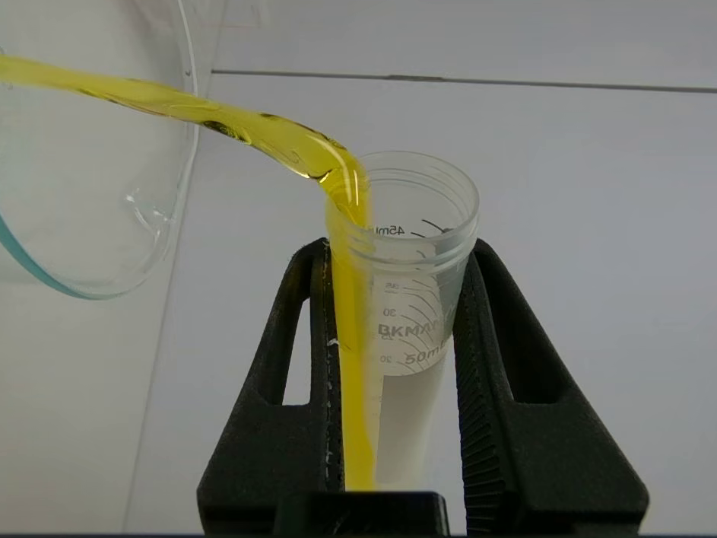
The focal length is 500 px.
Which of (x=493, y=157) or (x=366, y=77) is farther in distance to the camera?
(x=366, y=77)

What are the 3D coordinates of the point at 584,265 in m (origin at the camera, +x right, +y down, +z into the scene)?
(0.163, -0.002, 0.359)

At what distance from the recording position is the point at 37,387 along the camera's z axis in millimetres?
226

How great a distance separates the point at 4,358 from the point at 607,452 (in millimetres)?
228

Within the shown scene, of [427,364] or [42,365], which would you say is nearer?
[427,364]

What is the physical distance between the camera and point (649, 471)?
1.048ft

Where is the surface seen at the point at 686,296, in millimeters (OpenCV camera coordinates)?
(231, 19, 349)

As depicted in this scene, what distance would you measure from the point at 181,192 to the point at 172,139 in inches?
1.58

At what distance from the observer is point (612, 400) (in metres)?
0.333

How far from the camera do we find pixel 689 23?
1.322 ft

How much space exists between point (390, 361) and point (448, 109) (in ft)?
1.058

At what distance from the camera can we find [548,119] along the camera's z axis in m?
0.392

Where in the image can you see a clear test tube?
[402, 297]

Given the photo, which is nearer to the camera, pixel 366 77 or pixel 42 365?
pixel 42 365

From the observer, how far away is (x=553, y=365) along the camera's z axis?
90 mm

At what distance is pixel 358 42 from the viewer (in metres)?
0.420

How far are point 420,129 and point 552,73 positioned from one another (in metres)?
0.118

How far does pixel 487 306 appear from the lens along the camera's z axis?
10.5 centimetres
